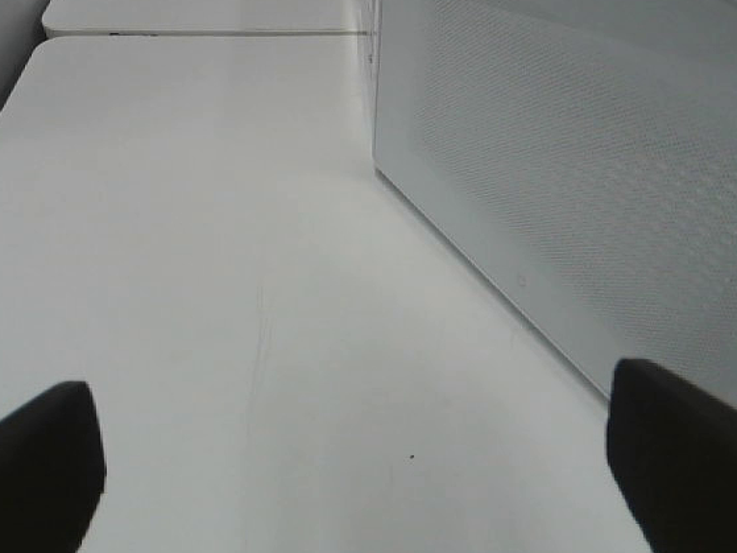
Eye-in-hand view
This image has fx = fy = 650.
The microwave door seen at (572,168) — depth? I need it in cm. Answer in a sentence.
Seen from the camera, the microwave door seen at (572,168) lies at a depth of 34.5 centimeters.
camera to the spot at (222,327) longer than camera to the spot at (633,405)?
yes
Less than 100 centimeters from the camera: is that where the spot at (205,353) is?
yes
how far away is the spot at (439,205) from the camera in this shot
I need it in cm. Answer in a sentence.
The depth of the spot at (439,205) is 47.5 centimeters.
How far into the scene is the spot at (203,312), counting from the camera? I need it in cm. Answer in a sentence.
The spot at (203,312) has a depth from the camera of 45.2 centimeters.
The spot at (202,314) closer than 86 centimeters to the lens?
yes
